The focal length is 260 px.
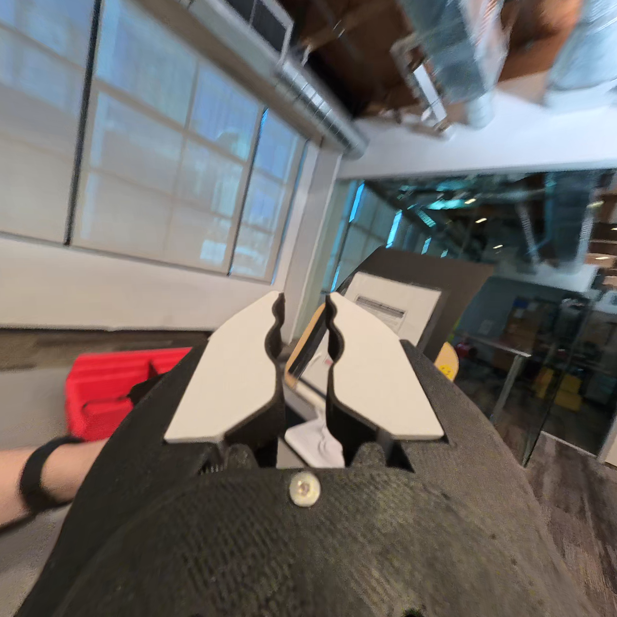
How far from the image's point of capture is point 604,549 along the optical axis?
1.504m

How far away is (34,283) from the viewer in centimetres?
215.0

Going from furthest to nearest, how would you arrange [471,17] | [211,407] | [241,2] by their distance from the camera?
[241,2]
[471,17]
[211,407]

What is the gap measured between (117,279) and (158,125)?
4.993 feet

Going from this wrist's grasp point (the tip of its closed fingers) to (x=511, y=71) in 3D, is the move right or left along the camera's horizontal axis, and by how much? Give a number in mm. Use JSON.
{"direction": "right", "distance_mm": 1821}

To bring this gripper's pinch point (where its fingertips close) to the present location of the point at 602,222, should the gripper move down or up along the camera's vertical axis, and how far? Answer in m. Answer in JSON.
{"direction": "up", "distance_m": 1.318}

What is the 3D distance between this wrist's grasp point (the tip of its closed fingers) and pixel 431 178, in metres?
4.116

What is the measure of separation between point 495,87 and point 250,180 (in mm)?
2628

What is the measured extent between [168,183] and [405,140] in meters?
2.639

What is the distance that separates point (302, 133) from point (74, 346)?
3482 millimetres

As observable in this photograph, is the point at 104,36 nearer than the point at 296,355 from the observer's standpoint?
No

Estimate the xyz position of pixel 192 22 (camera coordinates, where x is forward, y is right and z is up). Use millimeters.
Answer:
(2299, -1029, 2544)

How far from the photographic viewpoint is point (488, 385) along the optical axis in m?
4.340

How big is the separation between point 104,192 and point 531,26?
12.621 ft

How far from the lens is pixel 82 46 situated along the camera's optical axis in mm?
2002

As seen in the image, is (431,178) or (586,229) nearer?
(431,178)

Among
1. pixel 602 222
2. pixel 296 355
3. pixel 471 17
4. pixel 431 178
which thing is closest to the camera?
pixel 296 355

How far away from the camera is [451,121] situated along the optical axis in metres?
2.636

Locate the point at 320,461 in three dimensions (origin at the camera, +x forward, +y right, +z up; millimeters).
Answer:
(570, 27, -336)

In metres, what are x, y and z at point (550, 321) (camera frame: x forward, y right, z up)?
(4.585, 4.284, -0.225)

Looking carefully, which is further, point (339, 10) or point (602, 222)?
point (602, 222)

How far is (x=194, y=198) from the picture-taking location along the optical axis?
286.4cm

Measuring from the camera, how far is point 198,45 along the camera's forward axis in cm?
243.7

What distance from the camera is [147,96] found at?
235.3 cm

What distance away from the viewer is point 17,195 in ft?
6.516

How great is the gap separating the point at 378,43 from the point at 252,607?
12.583 ft

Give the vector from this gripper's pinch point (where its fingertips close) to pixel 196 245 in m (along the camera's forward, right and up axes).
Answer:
(2.873, -1.308, 0.722)
